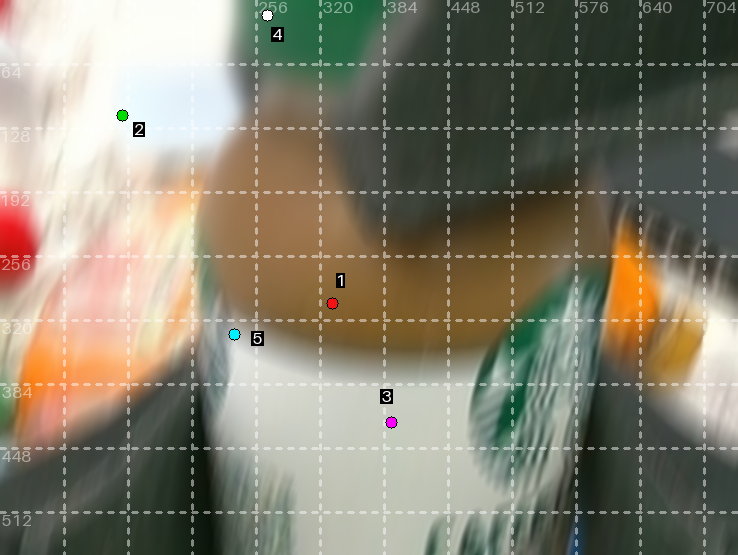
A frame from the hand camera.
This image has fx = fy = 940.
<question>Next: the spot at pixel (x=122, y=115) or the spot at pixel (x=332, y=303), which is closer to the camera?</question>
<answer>the spot at pixel (x=332, y=303)</answer>
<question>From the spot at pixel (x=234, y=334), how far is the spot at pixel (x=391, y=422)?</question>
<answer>2.0 cm</answer>
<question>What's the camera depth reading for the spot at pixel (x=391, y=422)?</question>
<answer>9.8 cm</answer>
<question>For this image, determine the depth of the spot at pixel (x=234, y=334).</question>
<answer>10.3 cm</answer>
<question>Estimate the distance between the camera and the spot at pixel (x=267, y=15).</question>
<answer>9.2 cm</answer>
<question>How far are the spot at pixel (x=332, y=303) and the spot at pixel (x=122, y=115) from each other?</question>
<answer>41.0 cm</answer>
